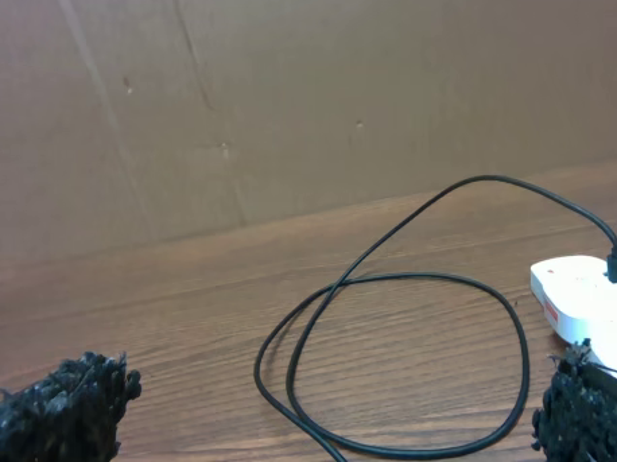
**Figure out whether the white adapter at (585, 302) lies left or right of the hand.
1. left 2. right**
2

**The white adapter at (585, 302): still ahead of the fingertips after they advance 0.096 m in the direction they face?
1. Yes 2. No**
1

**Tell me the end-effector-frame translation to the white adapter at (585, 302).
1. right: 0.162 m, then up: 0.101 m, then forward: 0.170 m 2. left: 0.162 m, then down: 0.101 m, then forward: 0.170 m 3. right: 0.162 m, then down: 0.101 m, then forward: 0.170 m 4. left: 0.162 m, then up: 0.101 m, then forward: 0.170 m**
3

